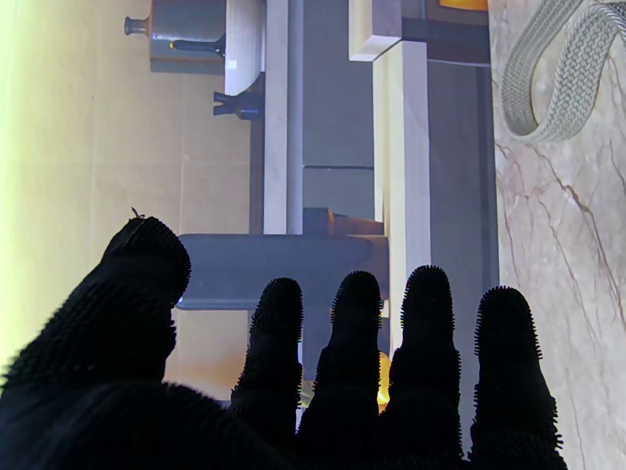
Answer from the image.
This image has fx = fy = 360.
1. Determine the additional camera distance of the point at x=53, y=187 over the point at x=289, y=325.
A) 290 millimetres
B) 798 millimetres
C) 569 millimetres
D) 406 millimetres
A) 290 millimetres
2. I'd like to know which is nearer the camera: the point at x=595, y=223 or the point at x=27, y=176.
A) the point at x=595, y=223
B) the point at x=27, y=176
A) the point at x=595, y=223
3. Distance of the belt at x=578, y=85 from the lens?
A) 468 millimetres
B) 134 millimetres
C) 250 millimetres
D) 873 millimetres
C) 250 millimetres
